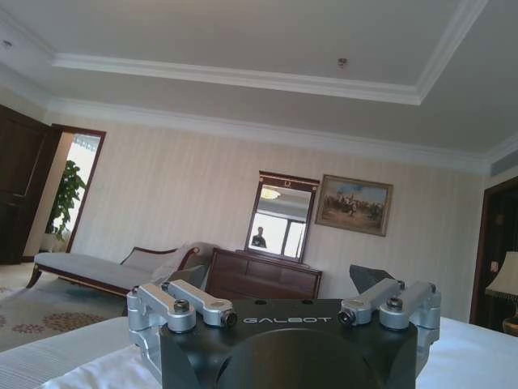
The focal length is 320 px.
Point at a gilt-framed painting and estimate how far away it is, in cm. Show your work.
Pixel: (354, 205)
Endpoints: (318, 200), (388, 210)
Span in the image = sqrt((388 - 318)**2 + (210 - 200)**2) = 71 px
True span ~ 78.7 cm
Depth = focal length * true span / span in the image = 320 * 78.7 / 71 = 354.7 cm
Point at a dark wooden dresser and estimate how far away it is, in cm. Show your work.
Pixel: (262, 282)
Endpoints: (209, 269), (318, 289)
Span in the image = sqrt((318 - 209)**2 + (289 - 269)**2) = 111 px
True span ~ 112.2 cm
Depth = focal length * true span / span in the image = 320 * 112.2 / 111 = 323.5 cm
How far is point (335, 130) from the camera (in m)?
3.669
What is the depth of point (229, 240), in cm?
379.6
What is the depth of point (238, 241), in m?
3.777
